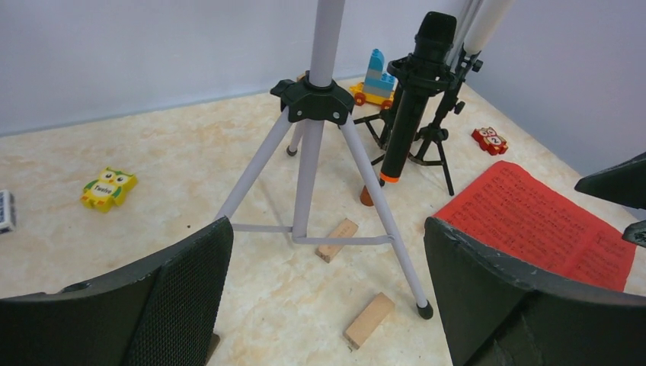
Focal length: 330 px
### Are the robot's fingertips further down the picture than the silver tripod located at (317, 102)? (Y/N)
Y.

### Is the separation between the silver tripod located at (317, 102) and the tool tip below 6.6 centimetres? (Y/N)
N.

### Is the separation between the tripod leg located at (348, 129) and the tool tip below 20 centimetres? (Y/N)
Y.

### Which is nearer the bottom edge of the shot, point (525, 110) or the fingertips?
The fingertips.

